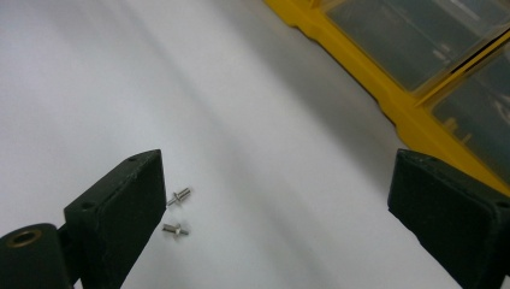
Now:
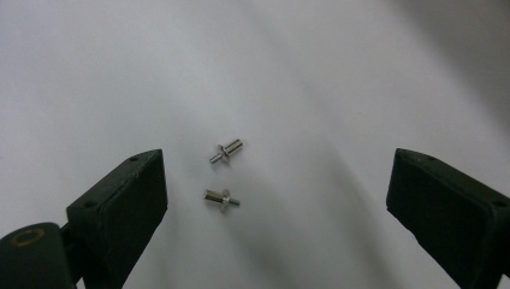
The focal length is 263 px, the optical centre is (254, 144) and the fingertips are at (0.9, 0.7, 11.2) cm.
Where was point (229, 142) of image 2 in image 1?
[181, 190]
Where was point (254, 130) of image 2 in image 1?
[200, 180]
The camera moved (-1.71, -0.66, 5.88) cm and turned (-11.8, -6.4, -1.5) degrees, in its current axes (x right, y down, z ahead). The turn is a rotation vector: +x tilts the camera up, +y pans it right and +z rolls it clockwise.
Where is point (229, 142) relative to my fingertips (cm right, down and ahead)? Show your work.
Same point in image 1: (181, 190)
Lens distortion: small
With the camera's turn undone = (181, 190) rotated by (11.8, 6.4, 1.5) degrees = (212, 133)
Disparity in x = 212 - 229 = -17 px
Pixels from centre = 212 - 254 = -42 px
Depth = (focal length * move right - pixels from centre * move ahead) / disparity = (263 * (-1.71) - (-42) * 5.88) / (-17) = (-449.73 - (-246.96)) / (-17) = -202.77 / (-17) = 11.9 cm
Right of the camera = (x - centre x) * depth / focal length = (229 - 254) * 11.9 / 263 = -1.1 cm
Down from the camera = (y - centre y) * depth / focal length = (142 - 144) * 11.9 / 263 = -0.1 cm
From the fingertips = (right, down, depth) - fingertips = (-1.1, -0.1, 11.9) - (0.9, 0.7, 11.2) = (-2.0, -0.8, 0.7) cm
If I closed now, would that point be between the fingertips? maybe
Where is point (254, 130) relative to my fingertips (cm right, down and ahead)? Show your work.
Same point in image 1: (200, 180)
Lens distortion: small
With the camera's turn undone = (200, 180) rotated by (11.8, 6.4, 1.5) degrees = (230, 124)
Disparity in x = 230 - 254 = -24 px
Pixels from centre = 230 - 254 = -24 px
Depth = (focal length * move right - pixels from centre * move ahead) / disparity = (263 * (-1.71) - (-24) * 5.88) / (-24) = (-449.73 - (-141.12)) / (-24) = -308.61 / (-24) = 12.9 cm
Right of the camera = (x - centre x) * depth / focal length = (254 - 254) * 12.9 / 263 = 0.0 cm
Down from the camera = (y - centre y) * depth / focal length = (130 - 144) * 12.9 / 263 = -0.7 cm
From the fingertips = (right, down, depth) - fingertips = (0.0, -0.7, 12.9) - (0.9, 0.7, 11.2) = (-0.9, -1.4, 1.7) cm
If I closed now, would that point be between the fingertips? no
